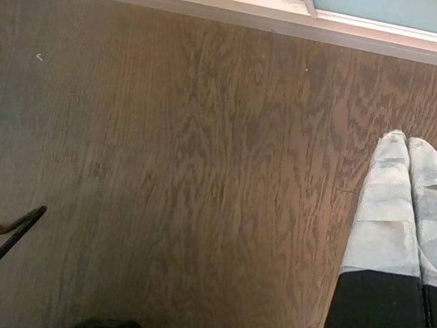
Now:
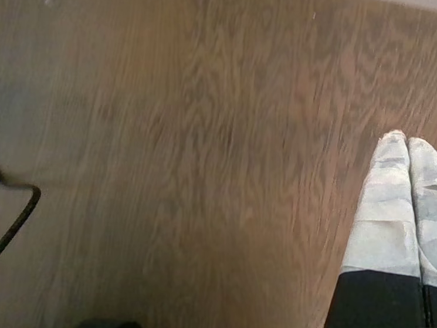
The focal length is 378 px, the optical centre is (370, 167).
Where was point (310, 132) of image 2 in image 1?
[302, 187]
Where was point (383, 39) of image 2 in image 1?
[376, 93]
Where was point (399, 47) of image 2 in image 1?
[392, 101]
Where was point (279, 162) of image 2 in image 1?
[271, 218]
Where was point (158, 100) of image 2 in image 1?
[149, 155]
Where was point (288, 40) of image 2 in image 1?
[280, 95]
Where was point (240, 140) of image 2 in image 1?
[232, 196]
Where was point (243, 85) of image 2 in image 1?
[235, 140]
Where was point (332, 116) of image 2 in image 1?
[324, 171]
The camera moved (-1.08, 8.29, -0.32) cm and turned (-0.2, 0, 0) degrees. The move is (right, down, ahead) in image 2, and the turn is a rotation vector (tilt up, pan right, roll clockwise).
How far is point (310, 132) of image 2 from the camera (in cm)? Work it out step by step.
Same point in image 1: (302, 187)
Lens distortion: small
Corrected for the turn = (302, 187) rotated by (0.2, 0, 0) degrees = (302, 186)
Parallax in y = 186 - 132 = 54 px
Pixels from centre = 186 - 167 = 19 px
Depth = (focal length * move down - pixels from centre * move ahead) / parallax = (378 * 8.29 - 19 * (-0.32)) / 54 = (3133.62 - (-6.08)) / 54 = 3139.7 / 54 = 58.1 cm
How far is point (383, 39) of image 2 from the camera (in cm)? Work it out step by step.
Same point in image 1: (376, 93)
Lens distortion: small
Corrected for the turn = (376, 93) rotated by (0.2, 0, 0) degrees = (376, 92)
Parallax in y = 92 - 39 = 53 px
Pixels from centre = 92 - 167 = -75 px
Depth = (focal length * move down - pixels from centre * move ahead) / parallax = (378 * 8.29 - (-75) * (-0.32)) / 53 = (3133.62 - 24) / 53 = 3109.62 / 53 = 58.7 cm
